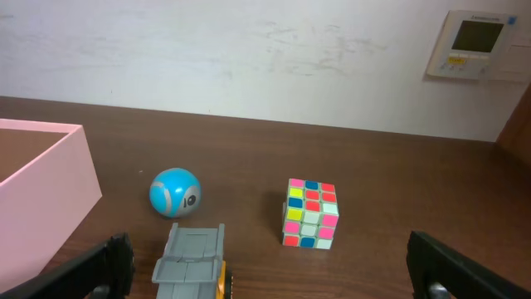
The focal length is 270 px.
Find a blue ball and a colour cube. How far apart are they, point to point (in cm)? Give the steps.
Blue ball: pixel (176, 187), depth ~ 30.7 cm
Colour cube: pixel (310, 204), depth ~ 29.4 cm
Offset across the image ~ 15.2 cm
Depth offset = 30.7 - 29.4 = 1.3 cm
Distance = sqrt(offset across the image**2 + depth offset**2) = sqrt(15.2**2 + 1.3**2) = 15.3 cm
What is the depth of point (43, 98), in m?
0.613
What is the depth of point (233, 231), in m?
0.327
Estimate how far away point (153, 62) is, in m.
0.570
